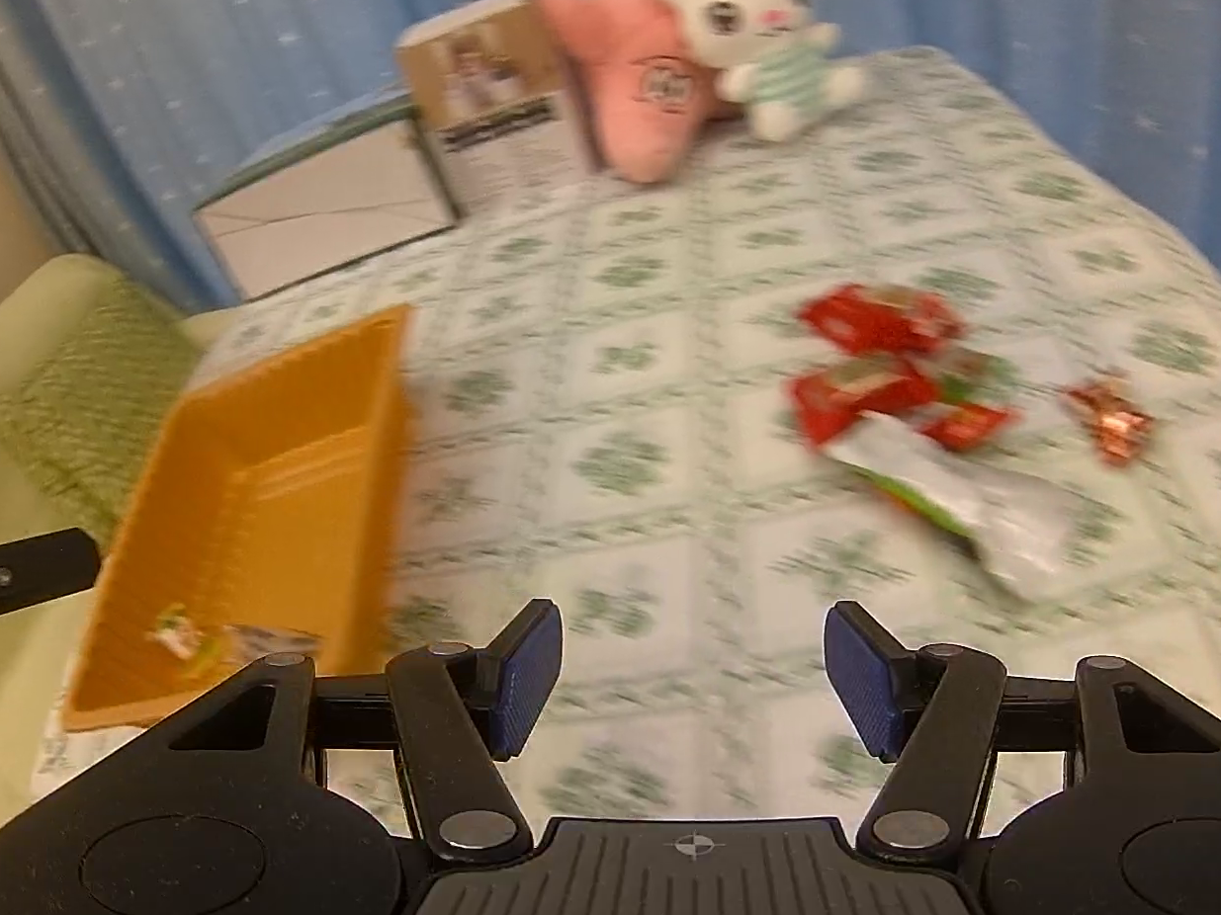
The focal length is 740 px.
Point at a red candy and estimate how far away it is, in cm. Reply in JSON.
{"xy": [862, 320], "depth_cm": 38.7}
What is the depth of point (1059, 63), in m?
0.741
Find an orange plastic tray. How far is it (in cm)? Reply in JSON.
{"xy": [263, 507], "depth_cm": 44.9}
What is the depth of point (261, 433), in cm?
46.9
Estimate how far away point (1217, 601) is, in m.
0.242
